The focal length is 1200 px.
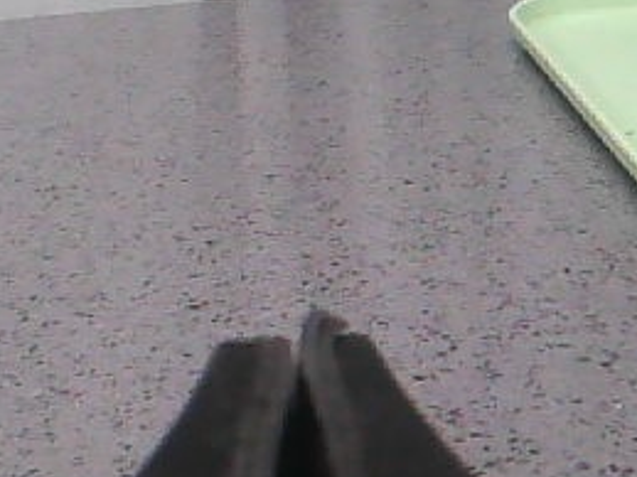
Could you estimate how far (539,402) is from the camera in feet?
0.917

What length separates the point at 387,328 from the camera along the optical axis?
0.314m

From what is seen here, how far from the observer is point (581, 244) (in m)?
0.347

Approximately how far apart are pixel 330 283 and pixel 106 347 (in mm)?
64

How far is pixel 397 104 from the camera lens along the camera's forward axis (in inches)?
18.31

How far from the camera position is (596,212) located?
36.4 cm

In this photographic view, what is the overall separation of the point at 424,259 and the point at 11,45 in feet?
1.038

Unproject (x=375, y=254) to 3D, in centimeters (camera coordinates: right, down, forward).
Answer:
(1.6, 0.5, 35.2)

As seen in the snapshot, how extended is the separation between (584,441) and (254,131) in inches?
8.62

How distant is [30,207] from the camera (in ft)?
1.326

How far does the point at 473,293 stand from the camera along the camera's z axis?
326mm

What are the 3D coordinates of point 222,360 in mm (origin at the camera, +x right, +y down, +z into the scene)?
(-9, 11, 109)

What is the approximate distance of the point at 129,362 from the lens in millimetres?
310

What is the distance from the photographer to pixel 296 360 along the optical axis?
11.3cm

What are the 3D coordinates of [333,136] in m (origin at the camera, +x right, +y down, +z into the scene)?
(0.005, -0.038, 0.441)

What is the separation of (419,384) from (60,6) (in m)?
0.408
